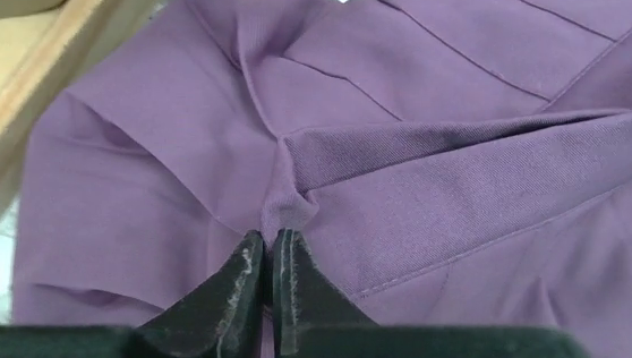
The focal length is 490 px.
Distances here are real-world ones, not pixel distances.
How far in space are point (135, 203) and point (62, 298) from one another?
0.180ft

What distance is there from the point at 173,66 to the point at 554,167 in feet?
0.65

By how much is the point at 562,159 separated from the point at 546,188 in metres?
0.01

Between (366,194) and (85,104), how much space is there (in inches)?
6.36

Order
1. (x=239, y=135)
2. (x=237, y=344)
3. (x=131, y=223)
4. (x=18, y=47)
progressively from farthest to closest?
(x=18, y=47), (x=239, y=135), (x=131, y=223), (x=237, y=344)

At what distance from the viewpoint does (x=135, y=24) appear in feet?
1.03

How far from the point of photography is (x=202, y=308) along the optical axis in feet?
0.28

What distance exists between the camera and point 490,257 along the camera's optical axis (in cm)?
23.5

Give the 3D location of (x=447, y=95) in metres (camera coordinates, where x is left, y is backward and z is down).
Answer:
(-0.065, -0.245, -0.041)

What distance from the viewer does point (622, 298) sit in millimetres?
242

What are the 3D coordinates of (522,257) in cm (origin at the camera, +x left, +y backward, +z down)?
(-10.4, -25.1, 4.0)

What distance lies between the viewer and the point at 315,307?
86 mm

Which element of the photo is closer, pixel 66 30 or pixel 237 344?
pixel 237 344

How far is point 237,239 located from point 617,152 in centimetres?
16.7

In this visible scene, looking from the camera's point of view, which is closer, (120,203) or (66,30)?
(120,203)

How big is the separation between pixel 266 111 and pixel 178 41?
0.230 feet

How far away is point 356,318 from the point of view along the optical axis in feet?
0.27

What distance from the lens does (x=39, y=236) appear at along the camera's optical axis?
232mm

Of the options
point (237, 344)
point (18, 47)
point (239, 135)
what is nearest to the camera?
point (237, 344)

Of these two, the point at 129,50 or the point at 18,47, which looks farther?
the point at 18,47

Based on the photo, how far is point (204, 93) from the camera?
0.876 ft

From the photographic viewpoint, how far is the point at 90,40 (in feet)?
0.92

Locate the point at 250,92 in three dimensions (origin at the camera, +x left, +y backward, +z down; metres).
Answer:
(0.036, -0.266, -0.047)
